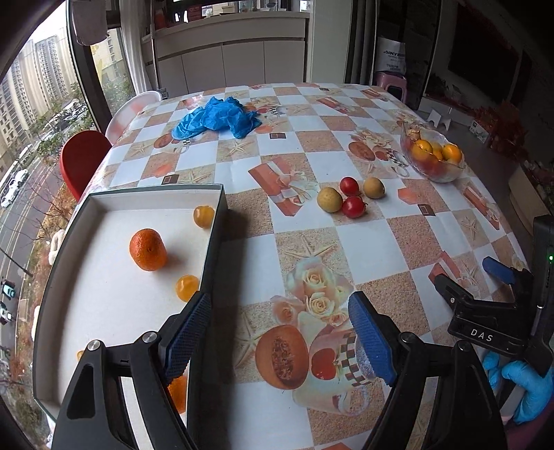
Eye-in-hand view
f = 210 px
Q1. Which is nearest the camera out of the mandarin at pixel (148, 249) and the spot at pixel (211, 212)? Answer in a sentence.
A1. I'd say the mandarin at pixel (148, 249).

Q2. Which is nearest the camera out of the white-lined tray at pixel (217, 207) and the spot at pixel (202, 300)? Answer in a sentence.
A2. I'd say the spot at pixel (202, 300).

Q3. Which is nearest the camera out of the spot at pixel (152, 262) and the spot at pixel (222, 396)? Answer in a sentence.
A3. I'd say the spot at pixel (222, 396).

